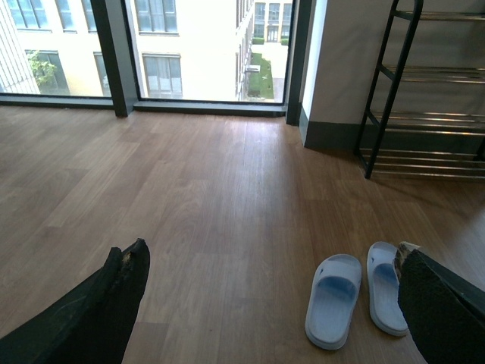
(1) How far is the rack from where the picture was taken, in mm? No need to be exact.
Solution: Approx. 1133mm
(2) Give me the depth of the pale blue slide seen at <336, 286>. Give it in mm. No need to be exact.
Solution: Approx. 644mm
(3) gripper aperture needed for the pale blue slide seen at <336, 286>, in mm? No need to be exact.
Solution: Approx. 89mm
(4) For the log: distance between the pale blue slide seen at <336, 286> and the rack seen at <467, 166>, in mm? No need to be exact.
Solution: Approx. 863mm
